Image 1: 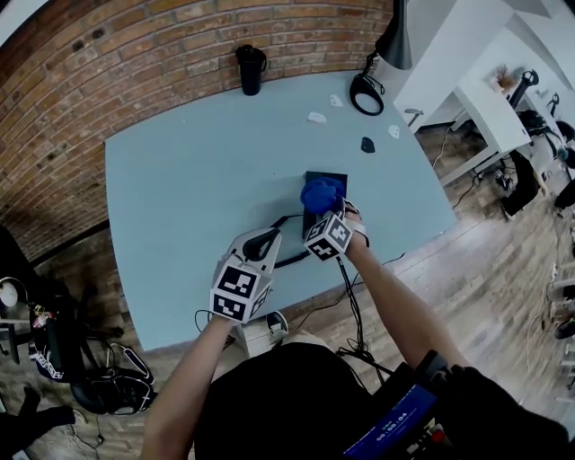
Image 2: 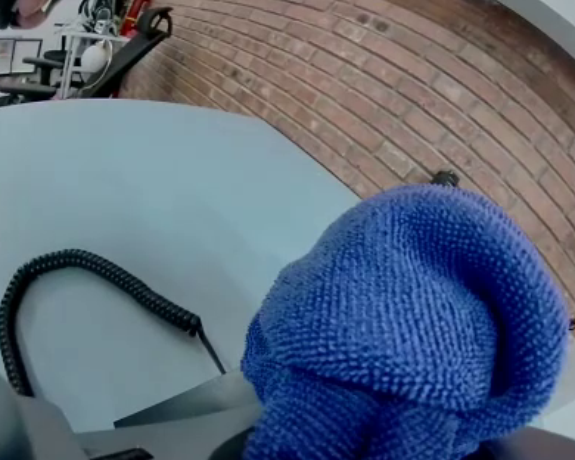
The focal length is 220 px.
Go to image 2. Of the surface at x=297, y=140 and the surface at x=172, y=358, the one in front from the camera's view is the surface at x=172, y=358.
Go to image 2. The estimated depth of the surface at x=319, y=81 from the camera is 64.3 centimetres.
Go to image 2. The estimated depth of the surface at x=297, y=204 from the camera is 40.7 centimetres.
